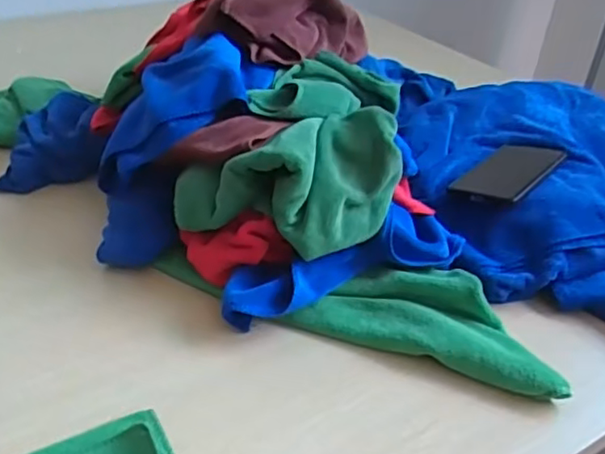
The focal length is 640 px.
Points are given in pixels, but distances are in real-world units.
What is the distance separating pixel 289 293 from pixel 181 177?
6.27 inches

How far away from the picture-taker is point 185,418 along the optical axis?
1.578 ft

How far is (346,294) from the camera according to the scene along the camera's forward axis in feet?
1.911

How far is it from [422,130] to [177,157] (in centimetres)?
35.3

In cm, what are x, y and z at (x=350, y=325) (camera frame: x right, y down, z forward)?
(4.2, 8.7, 56.3)

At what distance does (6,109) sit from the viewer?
850 mm

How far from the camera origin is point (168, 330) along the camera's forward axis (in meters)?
0.564

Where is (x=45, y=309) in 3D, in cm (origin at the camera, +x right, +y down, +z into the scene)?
(-23.5, 7.6, 57.2)

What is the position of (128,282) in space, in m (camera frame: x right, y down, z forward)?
(-0.172, 0.055, 0.622)

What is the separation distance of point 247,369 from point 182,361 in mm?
56

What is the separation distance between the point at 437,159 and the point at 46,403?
1.664 feet

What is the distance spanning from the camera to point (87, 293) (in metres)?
0.600

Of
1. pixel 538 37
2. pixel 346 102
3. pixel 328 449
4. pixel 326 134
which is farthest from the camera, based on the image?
pixel 538 37

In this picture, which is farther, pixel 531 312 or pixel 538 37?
pixel 538 37

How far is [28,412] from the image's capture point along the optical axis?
0.484 m

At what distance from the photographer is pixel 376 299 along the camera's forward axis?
0.578 meters

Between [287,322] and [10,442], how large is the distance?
24.1cm

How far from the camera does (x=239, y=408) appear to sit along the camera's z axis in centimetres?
49.3

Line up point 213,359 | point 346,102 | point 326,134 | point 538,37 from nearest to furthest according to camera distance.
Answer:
point 213,359
point 326,134
point 346,102
point 538,37

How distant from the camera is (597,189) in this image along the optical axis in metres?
0.712

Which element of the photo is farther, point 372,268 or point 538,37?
point 538,37

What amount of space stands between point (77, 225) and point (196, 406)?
1.018 ft

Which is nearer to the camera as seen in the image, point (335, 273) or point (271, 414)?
point (271, 414)
